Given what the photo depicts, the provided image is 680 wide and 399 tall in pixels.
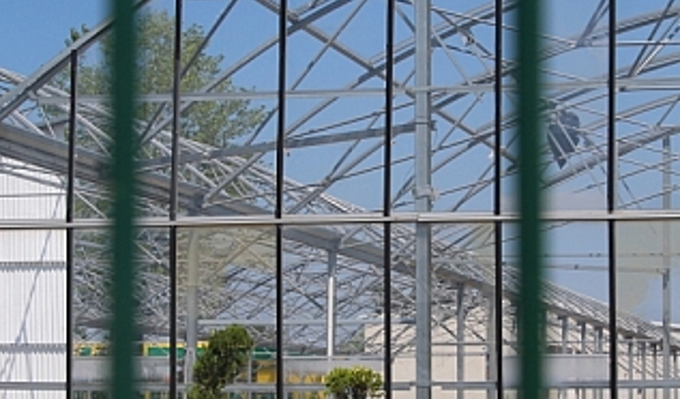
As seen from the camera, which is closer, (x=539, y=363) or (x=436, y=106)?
(x=539, y=363)

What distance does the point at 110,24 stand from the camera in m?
2.19

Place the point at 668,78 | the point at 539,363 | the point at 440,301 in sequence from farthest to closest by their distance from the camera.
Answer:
the point at 440,301 → the point at 668,78 → the point at 539,363

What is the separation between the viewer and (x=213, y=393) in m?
10.2

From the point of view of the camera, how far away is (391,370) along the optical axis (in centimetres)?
1165

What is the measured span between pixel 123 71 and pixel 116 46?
0.04 meters

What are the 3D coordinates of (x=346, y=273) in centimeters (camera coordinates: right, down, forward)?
(7, 81, 1602)

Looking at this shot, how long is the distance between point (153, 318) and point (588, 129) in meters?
5.31

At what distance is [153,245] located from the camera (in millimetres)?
12897

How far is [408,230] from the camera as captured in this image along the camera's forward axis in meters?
12.8

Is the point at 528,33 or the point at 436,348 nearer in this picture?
the point at 528,33

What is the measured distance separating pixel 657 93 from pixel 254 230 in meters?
3.56

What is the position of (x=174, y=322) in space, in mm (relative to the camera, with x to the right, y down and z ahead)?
(-1332, 996, 11753)

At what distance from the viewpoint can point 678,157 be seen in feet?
37.7

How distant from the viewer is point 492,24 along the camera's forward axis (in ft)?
40.5

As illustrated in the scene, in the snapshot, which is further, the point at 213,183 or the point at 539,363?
the point at 213,183

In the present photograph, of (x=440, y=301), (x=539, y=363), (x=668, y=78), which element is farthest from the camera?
(x=440, y=301)

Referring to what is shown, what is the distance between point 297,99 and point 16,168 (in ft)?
8.60

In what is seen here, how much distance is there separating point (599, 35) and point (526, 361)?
10.1 meters

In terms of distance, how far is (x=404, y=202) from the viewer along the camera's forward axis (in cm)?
1190

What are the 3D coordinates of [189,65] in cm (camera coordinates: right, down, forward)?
(-124, -110, 1215)

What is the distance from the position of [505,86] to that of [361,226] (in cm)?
162

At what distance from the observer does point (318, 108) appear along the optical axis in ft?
40.2
